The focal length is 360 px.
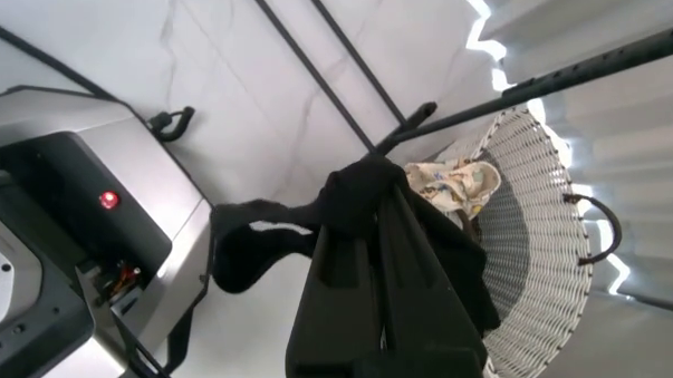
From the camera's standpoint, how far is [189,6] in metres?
0.896

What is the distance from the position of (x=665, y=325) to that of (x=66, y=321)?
1.579 metres

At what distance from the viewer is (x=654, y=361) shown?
1092 millimetres

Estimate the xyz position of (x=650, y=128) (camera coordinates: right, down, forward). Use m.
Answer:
(0.974, -0.187, 1.124)

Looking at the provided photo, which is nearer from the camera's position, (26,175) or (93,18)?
(26,175)

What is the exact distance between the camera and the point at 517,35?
121.5 cm

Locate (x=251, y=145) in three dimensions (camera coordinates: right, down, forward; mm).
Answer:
(-222, -113, 942)

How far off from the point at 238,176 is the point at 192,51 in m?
0.332

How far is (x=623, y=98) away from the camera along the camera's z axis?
111.6 cm

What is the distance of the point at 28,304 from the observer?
1.155ft

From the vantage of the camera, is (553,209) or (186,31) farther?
(186,31)

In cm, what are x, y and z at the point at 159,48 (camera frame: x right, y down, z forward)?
(-43.0, -34.0, 86.1)

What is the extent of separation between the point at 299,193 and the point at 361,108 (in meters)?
0.316

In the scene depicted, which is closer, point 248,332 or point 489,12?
point 248,332

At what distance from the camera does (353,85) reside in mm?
1068

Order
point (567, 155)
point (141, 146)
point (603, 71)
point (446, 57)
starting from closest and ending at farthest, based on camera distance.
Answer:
point (603, 71), point (141, 146), point (446, 57), point (567, 155)

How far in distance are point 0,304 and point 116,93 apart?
61.5 centimetres

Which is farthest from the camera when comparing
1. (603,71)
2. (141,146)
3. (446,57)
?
(446,57)

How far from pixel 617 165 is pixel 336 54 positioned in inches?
40.77

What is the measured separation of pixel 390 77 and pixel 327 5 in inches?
11.07

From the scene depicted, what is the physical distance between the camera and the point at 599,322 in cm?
126.5

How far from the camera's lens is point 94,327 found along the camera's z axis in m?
0.354

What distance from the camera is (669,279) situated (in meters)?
1.385
